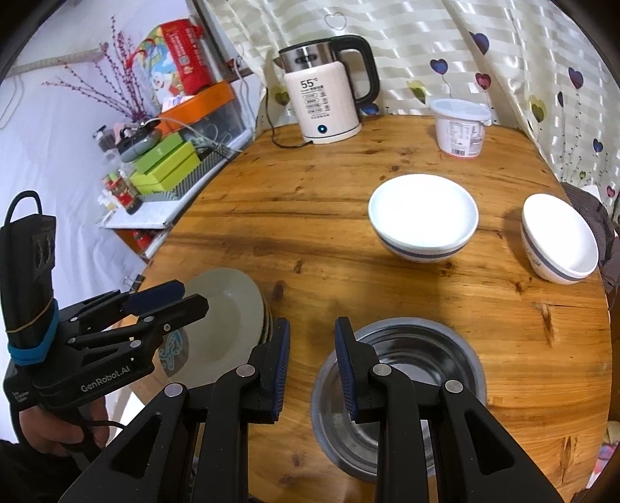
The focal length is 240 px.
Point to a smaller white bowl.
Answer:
[558,240]

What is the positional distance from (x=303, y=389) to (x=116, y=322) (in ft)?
0.595

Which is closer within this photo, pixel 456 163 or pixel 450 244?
pixel 450 244

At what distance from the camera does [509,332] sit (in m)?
0.163

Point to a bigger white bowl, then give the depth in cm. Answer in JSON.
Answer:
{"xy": [422, 217], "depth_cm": 23.9}

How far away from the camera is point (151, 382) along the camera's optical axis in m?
0.244

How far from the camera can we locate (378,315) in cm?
22.4

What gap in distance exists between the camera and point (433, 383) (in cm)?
16.1

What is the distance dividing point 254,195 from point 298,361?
0.315 m

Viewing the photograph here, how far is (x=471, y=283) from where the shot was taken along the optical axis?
0.683 feet

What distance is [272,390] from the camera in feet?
0.236

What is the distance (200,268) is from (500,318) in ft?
1.322

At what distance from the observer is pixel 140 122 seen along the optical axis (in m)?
0.677

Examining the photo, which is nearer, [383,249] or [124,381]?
[124,381]

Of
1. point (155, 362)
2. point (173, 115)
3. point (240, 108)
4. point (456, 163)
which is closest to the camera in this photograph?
point (155, 362)

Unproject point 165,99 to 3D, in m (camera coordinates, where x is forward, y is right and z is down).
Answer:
(0.536, -0.473, -0.536)

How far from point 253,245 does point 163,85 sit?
2.256 feet

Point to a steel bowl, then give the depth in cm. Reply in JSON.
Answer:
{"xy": [422, 348], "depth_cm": 16.9}

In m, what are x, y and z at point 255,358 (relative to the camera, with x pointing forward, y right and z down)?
(0.087, -0.021, 0.038)

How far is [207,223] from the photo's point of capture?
1.378 ft
